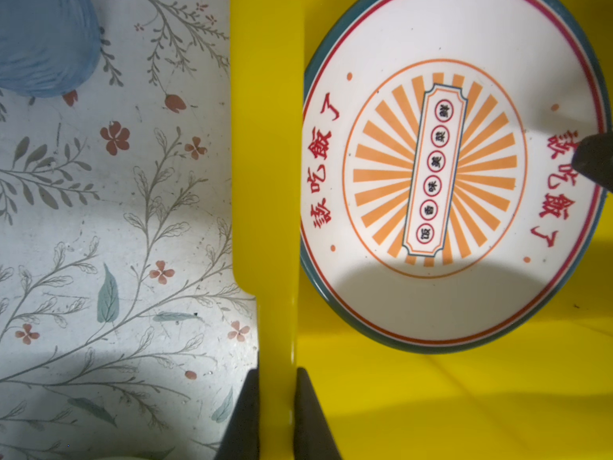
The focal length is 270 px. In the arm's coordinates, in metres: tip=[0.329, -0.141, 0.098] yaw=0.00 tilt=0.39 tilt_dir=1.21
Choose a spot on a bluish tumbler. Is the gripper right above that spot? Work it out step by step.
Bluish tumbler: pixel (21, 41)
Going straight down, the gripper lands at: (273, 386)
Error right in the image ≈ -0.094 m
Error up in the image ≈ 0.120 m
Image right, in the arm's axes = (cos(yaw), sin(yaw)) = (cos(0.00), sin(0.00)) = (1.000, 0.000)
Image up, in the arm's axes = (-sin(yaw), cos(yaw)) = (0.000, 1.000)
Move = error right × image right + error up × image up = -0.094 × (1.000, 0.000) + 0.120 × (0.000, 1.000) = (-0.094, 0.120) m
Target = tip + move = (0.329, -0.141) + (-0.094, 0.120) = (0.235, -0.021) m
Length of the move = √((-0.094)² + 0.120²) = 0.152 m
Lined up (within 0.02 m)? 0.152 ≥ 0.02, so no
